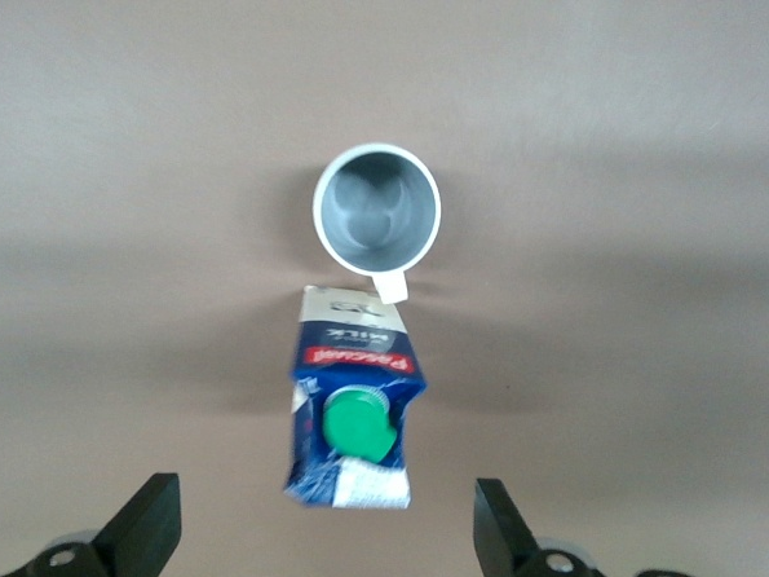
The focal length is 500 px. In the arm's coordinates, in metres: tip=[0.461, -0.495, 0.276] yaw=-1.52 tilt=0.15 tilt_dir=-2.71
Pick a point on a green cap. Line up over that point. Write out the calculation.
Green cap: pixel (359, 430)
Spot straight below the gripper: (328, 401)
Error right in the image ≈ 0.015 m
Error up in the image ≈ -0.014 m
Image right, in the arm's axes = (cos(yaw), sin(yaw)) = (cos(-1.52), sin(-1.52)) = (0.051, -0.999)
Image up, in the arm's axes = (-sin(yaw), cos(yaw)) = (0.999, 0.051)
Move = error right * image right + error up * image up = 0.015 * (0.051, -0.999) + (-0.014) * (0.999, 0.051) = (-0.013, -0.016) m
Target = tip + move = (0.461, -0.495) + (-0.013, -0.016) = (0.448, -0.511) m
Length of the move = sqrt((-0.013)^2 + (-0.016)^2) = 0.021 m
Lined up already (within 0.02 m)? 0.021 >= 0.02, so no
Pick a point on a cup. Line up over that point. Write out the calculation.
Cup: pixel (376, 203)
Spot straight below the gripper: (328, 401)
Error right in the image ≈ 0.042 m
Error up in the image ≈ 0.094 m
Image right, in the arm's axes = (cos(yaw), sin(yaw)) = (cos(-1.52), sin(-1.52)) = (0.051, -0.999)
Image up, in the arm's axes = (-sin(yaw), cos(yaw)) = (0.999, 0.051)
Move = error right * image right + error up * image up = 0.042 * (0.051, -0.999) + 0.094 * (0.999, 0.051) = (0.096, -0.037) m
Target = tip + move = (0.461, -0.495) + (0.096, -0.037) = (0.557, -0.532) m
Length of the move = sqrt(0.096^2 + (-0.037)^2) = 0.103 m
Lined up already (within 0.02 m)? 0.103 >= 0.02, so no
